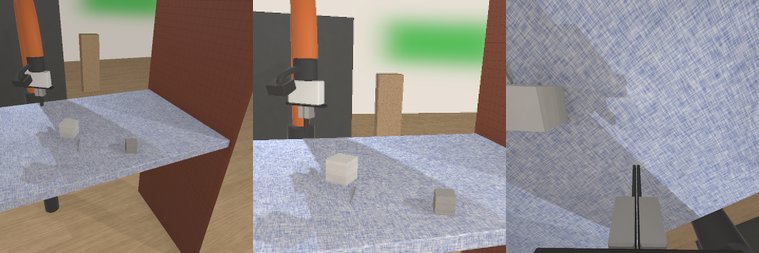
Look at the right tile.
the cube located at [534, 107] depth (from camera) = 13.3 centimeters
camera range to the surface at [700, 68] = 15.9 centimeters
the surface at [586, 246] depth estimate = 28.3 centimeters
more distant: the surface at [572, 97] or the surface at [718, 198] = the surface at [718, 198]
